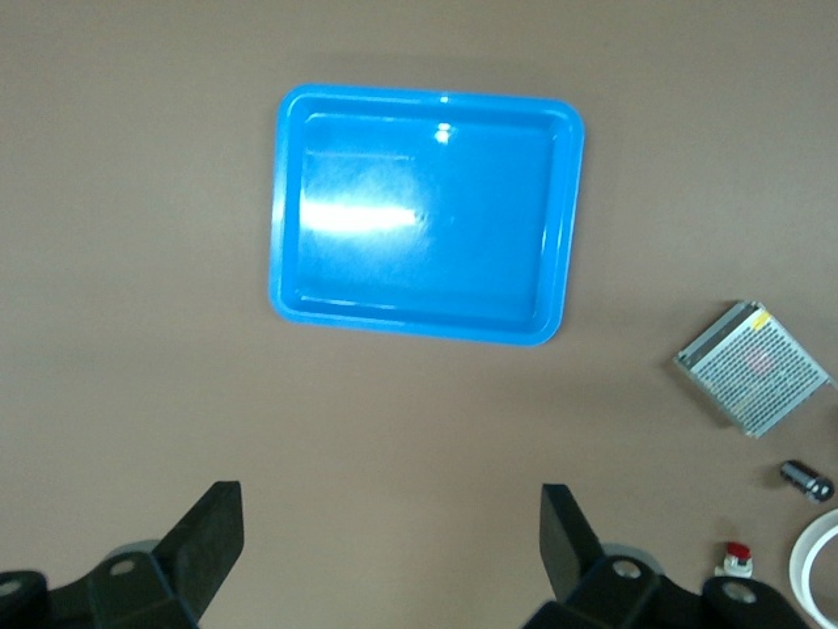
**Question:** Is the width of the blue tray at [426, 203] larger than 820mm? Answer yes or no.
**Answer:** no

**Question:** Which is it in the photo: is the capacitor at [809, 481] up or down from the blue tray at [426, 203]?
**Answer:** down

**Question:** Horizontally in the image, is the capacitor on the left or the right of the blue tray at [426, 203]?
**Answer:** right

